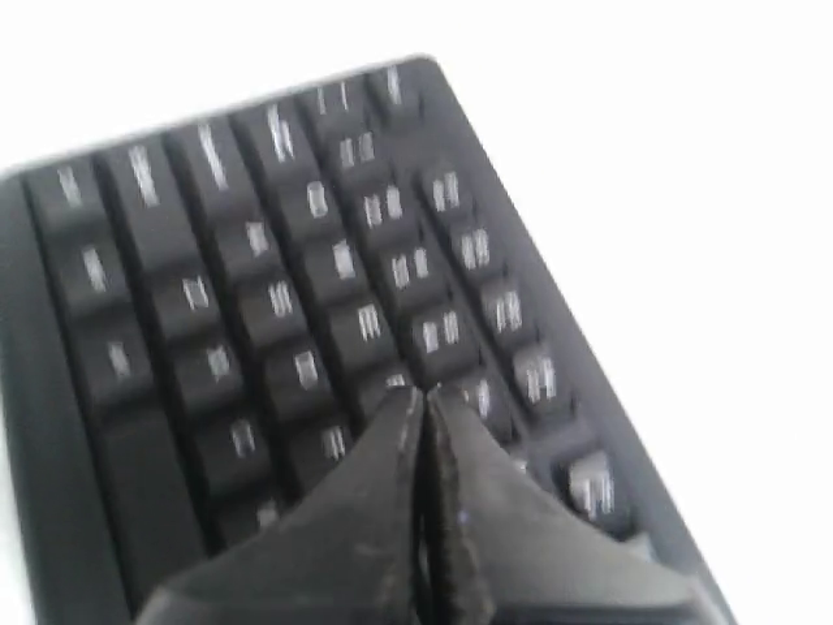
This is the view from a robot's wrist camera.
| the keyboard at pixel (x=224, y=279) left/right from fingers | left 5.1 cm |
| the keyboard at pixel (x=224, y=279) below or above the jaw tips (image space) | above |
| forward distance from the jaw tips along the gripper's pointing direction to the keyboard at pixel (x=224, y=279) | 5.7 cm |
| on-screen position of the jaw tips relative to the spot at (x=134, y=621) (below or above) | above |
